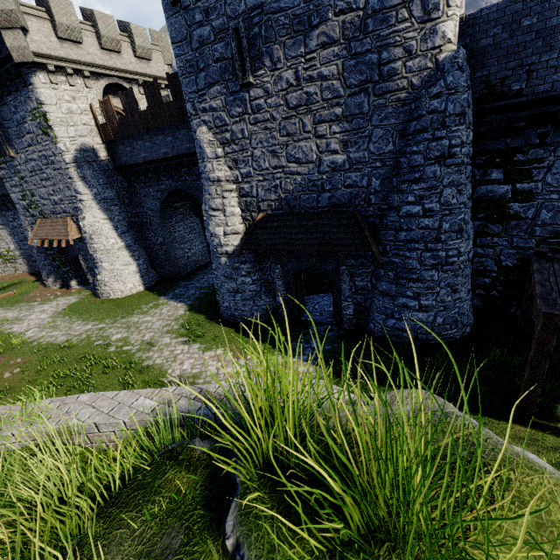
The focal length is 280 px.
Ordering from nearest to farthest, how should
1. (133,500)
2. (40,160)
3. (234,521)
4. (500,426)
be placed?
1. (234,521)
2. (133,500)
3. (500,426)
4. (40,160)

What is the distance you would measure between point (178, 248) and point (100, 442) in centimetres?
2027

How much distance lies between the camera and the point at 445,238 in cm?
895

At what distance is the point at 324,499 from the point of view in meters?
1.53

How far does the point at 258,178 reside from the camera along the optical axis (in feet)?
38.6

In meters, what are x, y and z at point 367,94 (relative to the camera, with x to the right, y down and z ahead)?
(2.75, -5.86, 8.86)

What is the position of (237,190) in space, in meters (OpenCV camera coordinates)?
(-1.89, -3.99, 12.46)

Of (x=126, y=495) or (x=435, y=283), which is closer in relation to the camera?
(x=126, y=495)

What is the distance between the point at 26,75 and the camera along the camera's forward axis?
15.4 metres

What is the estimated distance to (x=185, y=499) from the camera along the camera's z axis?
1942mm

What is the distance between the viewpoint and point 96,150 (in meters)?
18.3

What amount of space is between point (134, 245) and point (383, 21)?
19174mm

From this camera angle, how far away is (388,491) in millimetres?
1506

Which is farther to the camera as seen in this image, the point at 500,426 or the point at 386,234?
the point at 386,234

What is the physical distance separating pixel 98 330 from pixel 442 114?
61.1 feet

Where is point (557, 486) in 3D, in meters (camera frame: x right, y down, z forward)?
(1.42, 1.05, 1.43)

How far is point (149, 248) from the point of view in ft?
72.7

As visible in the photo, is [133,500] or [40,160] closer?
[133,500]

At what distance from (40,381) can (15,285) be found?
19.7 m

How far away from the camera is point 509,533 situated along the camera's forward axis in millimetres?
1271

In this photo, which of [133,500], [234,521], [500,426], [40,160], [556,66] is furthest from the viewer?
[40,160]

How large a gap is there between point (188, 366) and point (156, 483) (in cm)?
1036

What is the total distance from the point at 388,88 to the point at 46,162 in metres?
20.6
